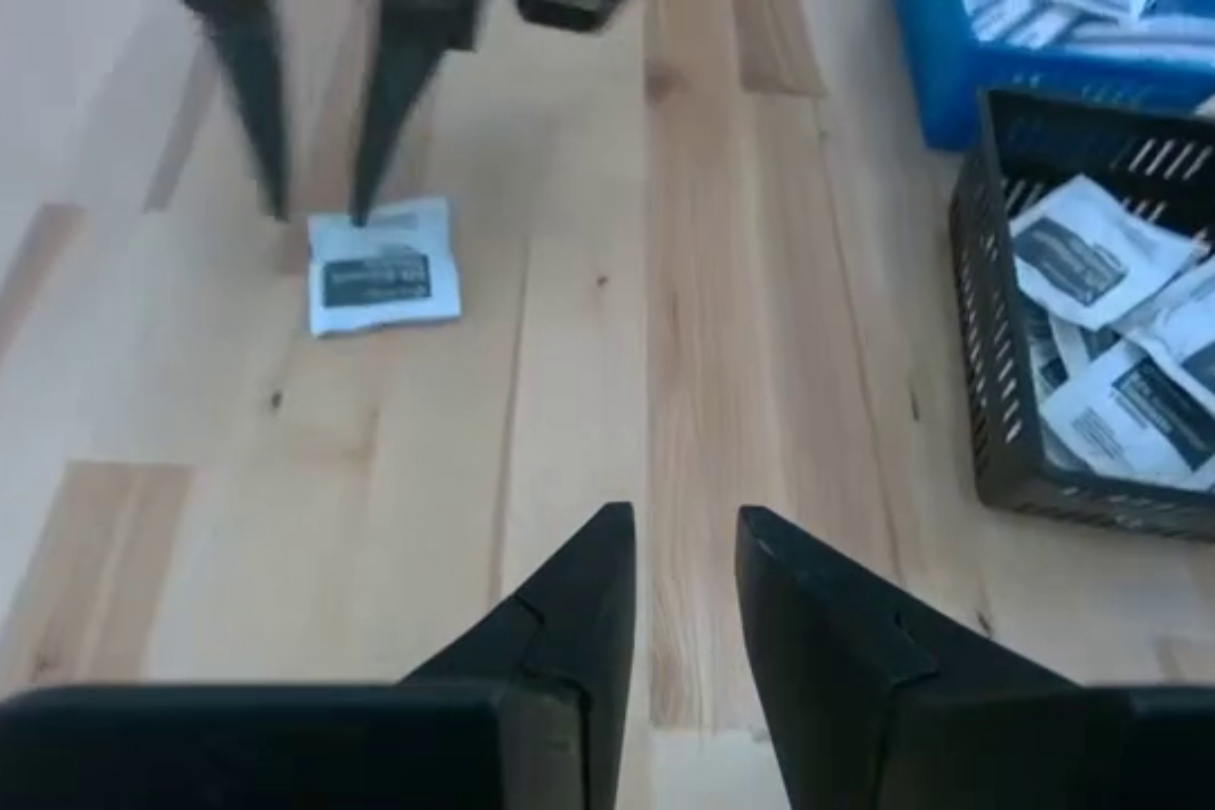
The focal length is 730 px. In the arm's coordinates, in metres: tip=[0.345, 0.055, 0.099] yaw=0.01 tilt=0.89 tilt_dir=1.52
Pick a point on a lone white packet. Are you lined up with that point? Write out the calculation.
Lone white packet: at (383, 268)
Spot straight below the gripper: (629, 673)
Error right in the picture ≈ -0.088 m
Error up in the picture ≈ 0.134 m
Picture right, in the arm's axes = (cos(yaw), sin(yaw)) = (cos(0.01), sin(0.01)) = (1.000, 0.010)
Picture up, in the arm's axes = (-sin(yaw), cos(yaw)) = (-0.010, 1.000)
Move = error right * picture right + error up * picture up = -0.088 * (1.000, 0.010) + 0.134 * (-0.010, 1.000) = (-0.089, 0.133) m
Goal = tip + move = (0.345, 0.055) + (-0.089, 0.133) = (0.256, 0.188) m
Distance to move = sqrt((-0.089)^2 + 0.133^2) = 0.160 m
Lined up (within 0.02 m)? 0.160 >= 0.02, so no
